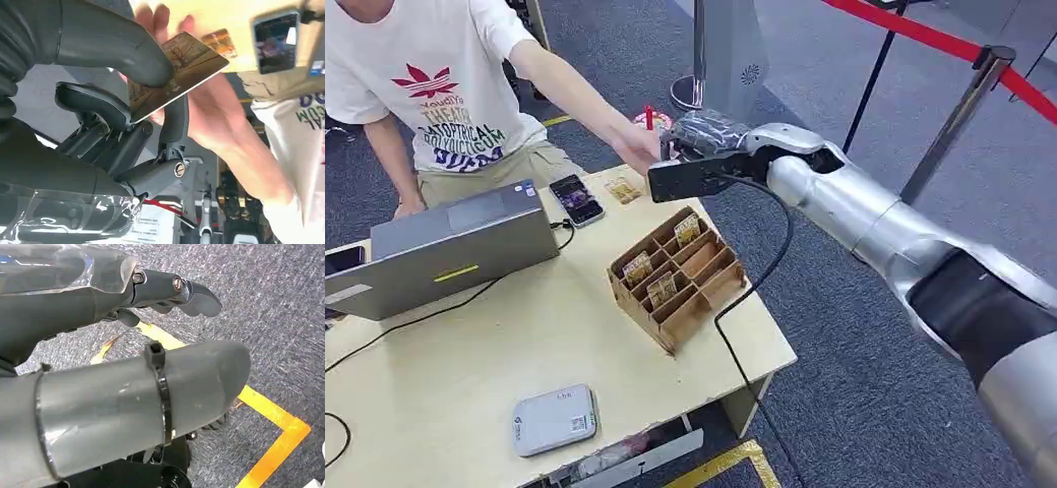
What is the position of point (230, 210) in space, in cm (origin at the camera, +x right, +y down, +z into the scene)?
(60.1, 78.6, 192.0)

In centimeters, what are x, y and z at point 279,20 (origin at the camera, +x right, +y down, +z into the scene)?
(21.5, -18.6, 39.6)

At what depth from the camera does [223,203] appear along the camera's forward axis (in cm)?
196.5

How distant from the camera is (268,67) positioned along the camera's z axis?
504 mm

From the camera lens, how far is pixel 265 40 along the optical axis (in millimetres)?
440

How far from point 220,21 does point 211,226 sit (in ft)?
6.33

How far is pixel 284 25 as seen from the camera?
404mm

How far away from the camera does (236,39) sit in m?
0.46

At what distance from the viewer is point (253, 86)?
2.484 feet

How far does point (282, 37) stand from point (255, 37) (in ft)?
0.17

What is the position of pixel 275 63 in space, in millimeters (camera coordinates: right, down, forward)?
(256, -133, 491)

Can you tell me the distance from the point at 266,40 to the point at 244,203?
1.75 metres

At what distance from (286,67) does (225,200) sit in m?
1.72

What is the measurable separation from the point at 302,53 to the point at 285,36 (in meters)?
0.08

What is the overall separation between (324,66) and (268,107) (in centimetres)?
33.0

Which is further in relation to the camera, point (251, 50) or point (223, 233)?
point (223, 233)

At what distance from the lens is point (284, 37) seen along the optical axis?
0.43m

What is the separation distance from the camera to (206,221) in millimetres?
1956

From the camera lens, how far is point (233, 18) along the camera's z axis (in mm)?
414
